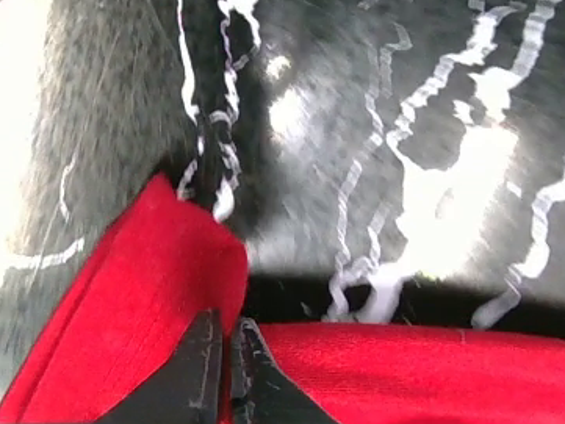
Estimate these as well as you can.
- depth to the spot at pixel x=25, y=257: 15.4 centimeters
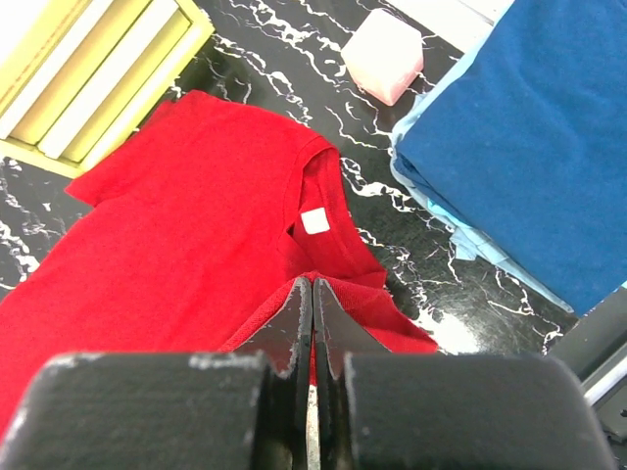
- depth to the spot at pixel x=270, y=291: 43.4 centimeters
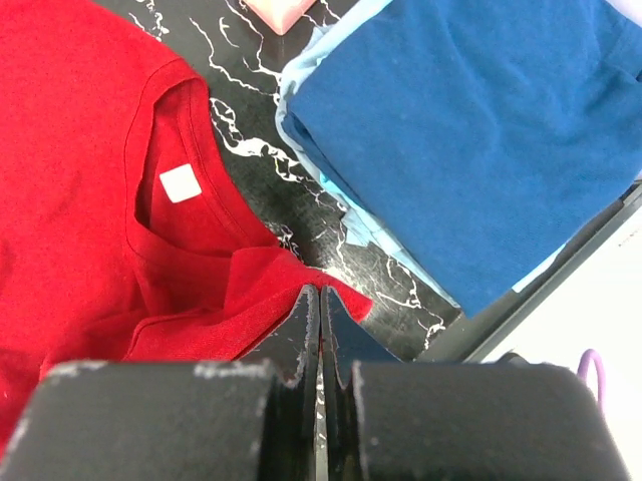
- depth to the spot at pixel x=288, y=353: 8.4 centimeters
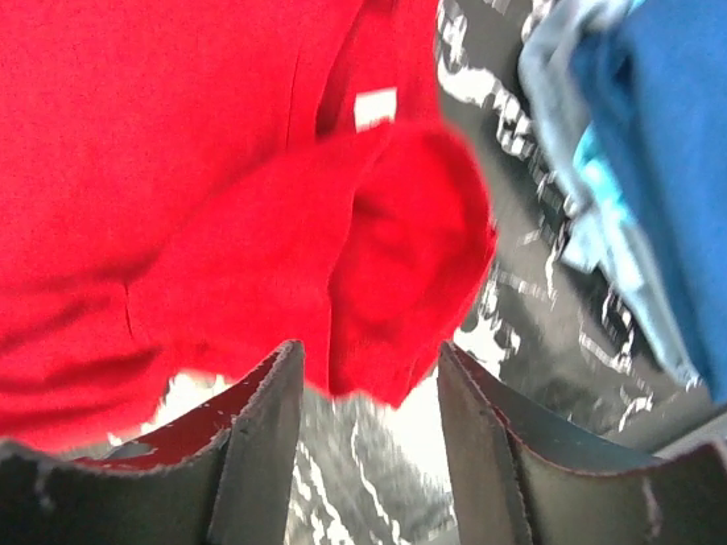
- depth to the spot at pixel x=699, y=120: 21.8 centimeters
